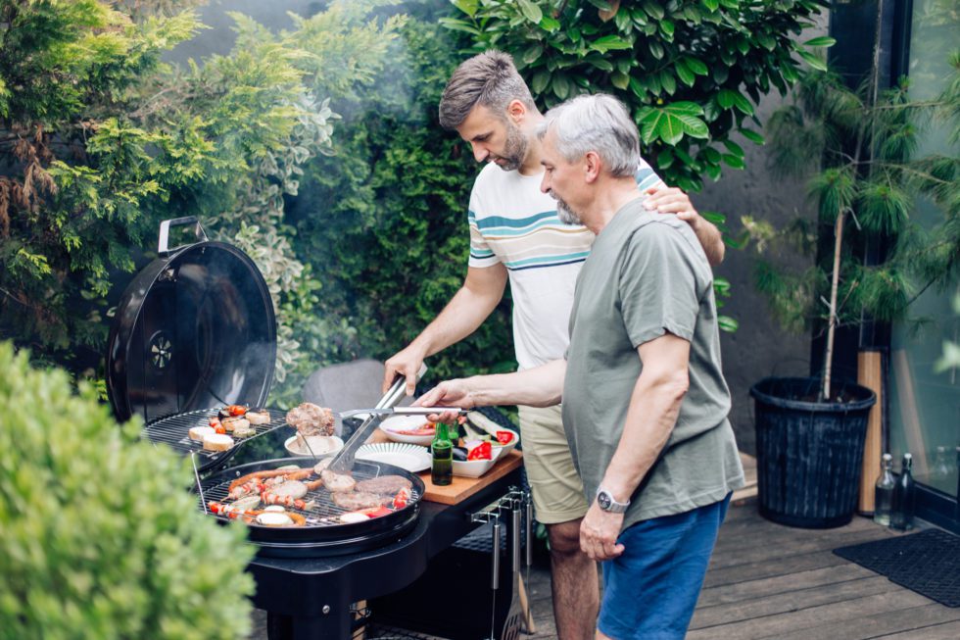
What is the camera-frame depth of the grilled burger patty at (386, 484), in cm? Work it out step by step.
Edge pixels: (354, 486), (412, 486)
Physical span across the view ≈ 16.5 cm
Span in pixels = 412 - 354 = 58 px
Focal length ≈ 860 px
Depth = focal length * physical span / span in pixels = 860 * 16.5 / 58 = 244.7 cm
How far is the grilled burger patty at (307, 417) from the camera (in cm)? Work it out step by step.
Edge pixels: (285, 419), (335, 419)
Physical span across the view ≈ 15.6 cm
Span in pixels = 335 - 285 = 50 px
Depth = focal length * physical span / span in pixels = 860 * 15.6 / 50 = 268.3 cm
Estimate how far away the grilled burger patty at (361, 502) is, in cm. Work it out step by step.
Edge pixels: (333, 502), (391, 497)
Physical span across the view ≈ 15.7 cm
Span in pixels = sqrt((391 - 333)^2 + (502 - 497)^2) = 58 px
Depth = focal length * physical span / span in pixels = 860 * 15.7 / 58 = 232.8 cm
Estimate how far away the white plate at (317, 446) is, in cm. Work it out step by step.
Edge pixels: (284, 445), (343, 446)
Physical span across the view ≈ 18.8 cm
Span in pixels = sqrt((343 - 284)^2 + (446 - 445)^2) = 59 px
Depth = focal length * physical span / span in pixels = 860 * 18.8 / 59 = 274.0 cm
